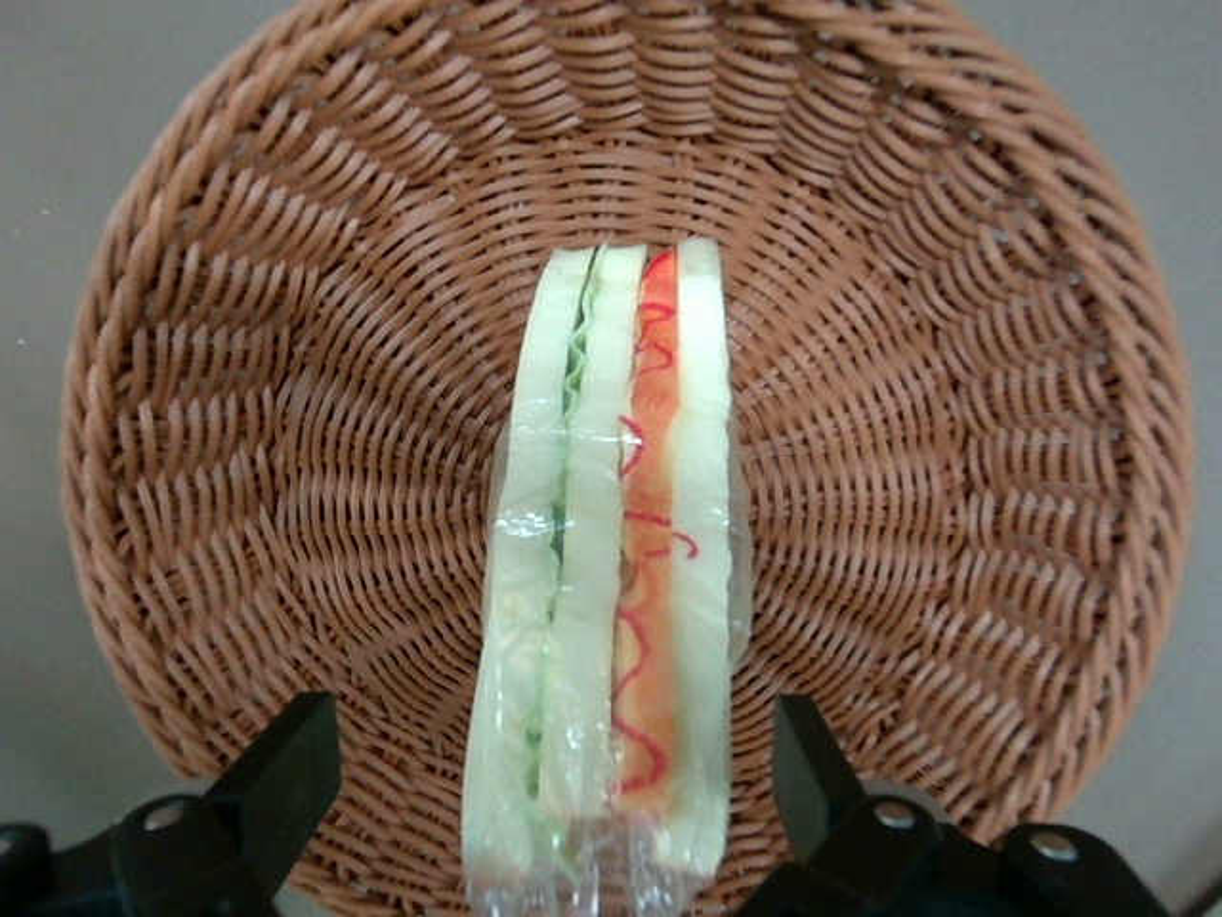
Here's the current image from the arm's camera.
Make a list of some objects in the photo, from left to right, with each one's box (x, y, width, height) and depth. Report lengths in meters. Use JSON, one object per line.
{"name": "brown wicker basket", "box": [63, 0, 1127, 915], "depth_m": 0.222}
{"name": "plastic wrapped sandwich", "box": [462, 239, 288, 678], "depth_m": 0.147}

